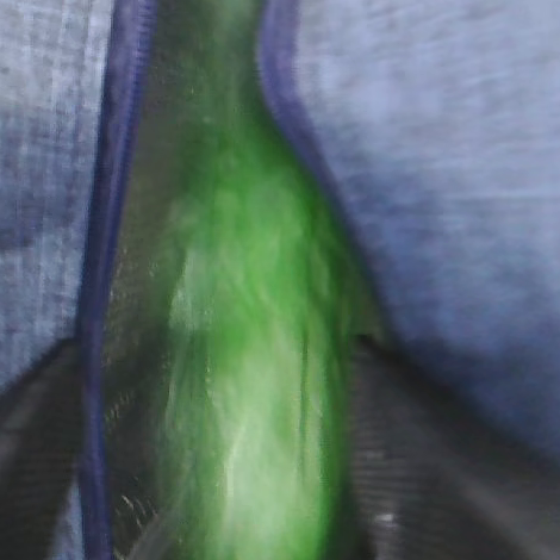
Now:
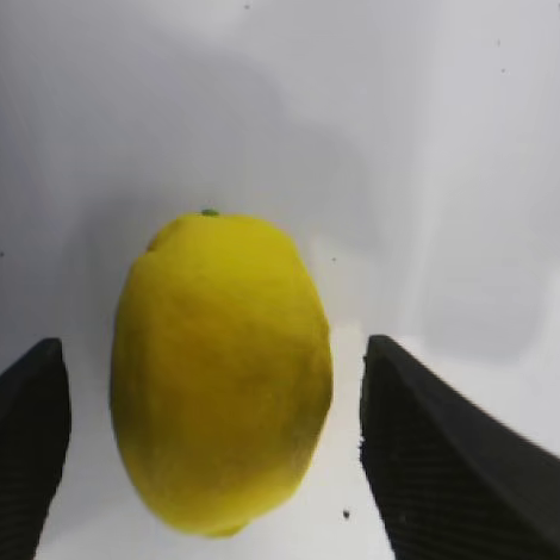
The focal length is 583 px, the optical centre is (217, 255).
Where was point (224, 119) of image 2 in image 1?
out of view
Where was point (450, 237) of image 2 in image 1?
out of view
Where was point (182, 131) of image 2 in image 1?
out of view
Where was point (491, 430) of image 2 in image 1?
on the gripper
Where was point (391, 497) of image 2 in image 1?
on the gripper
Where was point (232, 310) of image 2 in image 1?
out of view
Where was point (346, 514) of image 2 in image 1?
out of view
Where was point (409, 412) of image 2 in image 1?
on the gripper
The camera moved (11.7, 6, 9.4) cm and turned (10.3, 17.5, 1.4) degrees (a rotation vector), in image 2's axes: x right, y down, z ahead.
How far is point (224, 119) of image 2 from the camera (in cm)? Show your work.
In image 1: out of view, so can't triangulate
Depth ~ 15.1 cm
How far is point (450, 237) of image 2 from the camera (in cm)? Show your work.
In image 1: out of view, so can't triangulate
Depth ~ 13.9 cm
